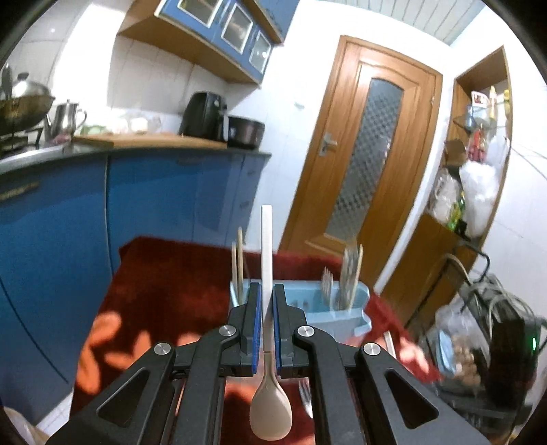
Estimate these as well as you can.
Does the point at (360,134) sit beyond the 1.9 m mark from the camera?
Nope.
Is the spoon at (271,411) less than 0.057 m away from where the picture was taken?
Nope.
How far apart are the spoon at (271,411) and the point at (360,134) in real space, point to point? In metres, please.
Around 1.57 m.
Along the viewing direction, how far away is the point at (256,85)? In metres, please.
Around 1.35 m.
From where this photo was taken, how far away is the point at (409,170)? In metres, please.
Around 1.22 m.
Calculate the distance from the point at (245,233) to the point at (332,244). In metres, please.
Around 0.72 m.
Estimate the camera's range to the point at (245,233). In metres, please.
Around 1.79 m.
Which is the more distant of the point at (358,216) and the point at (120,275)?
The point at (358,216).
